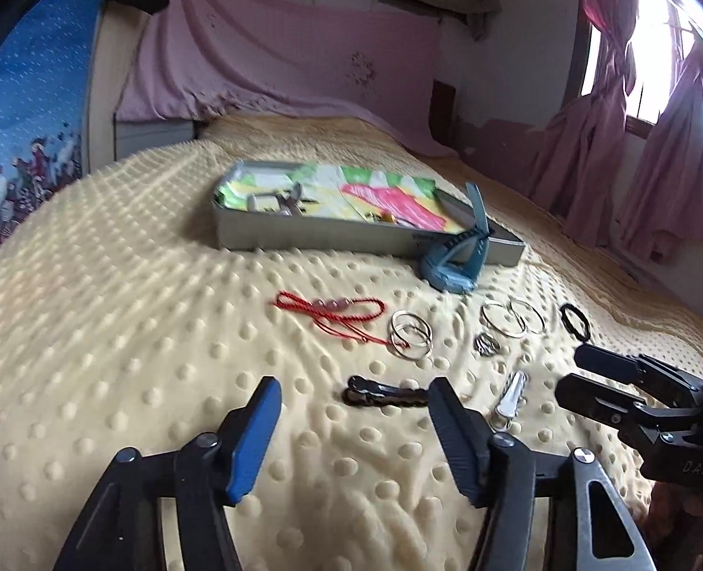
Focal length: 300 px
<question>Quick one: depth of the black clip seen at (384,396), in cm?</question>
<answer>14.6</answer>
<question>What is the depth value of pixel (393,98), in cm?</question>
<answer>150.0</answer>
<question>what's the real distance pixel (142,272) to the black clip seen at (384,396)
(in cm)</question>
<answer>18.2</answer>
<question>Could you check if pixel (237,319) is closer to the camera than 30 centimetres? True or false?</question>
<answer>true</answer>
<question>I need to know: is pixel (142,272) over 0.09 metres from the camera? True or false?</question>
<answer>true</answer>
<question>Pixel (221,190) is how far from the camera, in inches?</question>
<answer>10.9</answer>
